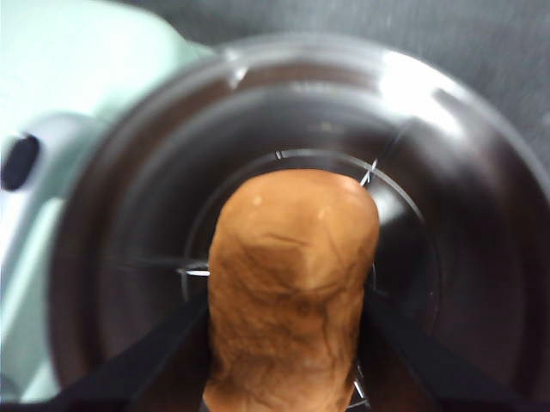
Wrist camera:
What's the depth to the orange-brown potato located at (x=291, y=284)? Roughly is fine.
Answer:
90 mm.
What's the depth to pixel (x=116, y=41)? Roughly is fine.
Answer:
180 mm.
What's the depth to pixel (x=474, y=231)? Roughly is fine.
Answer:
163 mm.
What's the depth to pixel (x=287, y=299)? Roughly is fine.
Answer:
90 mm.
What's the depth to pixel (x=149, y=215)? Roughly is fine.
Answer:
155 mm.
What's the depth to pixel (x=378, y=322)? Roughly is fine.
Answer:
94 mm.
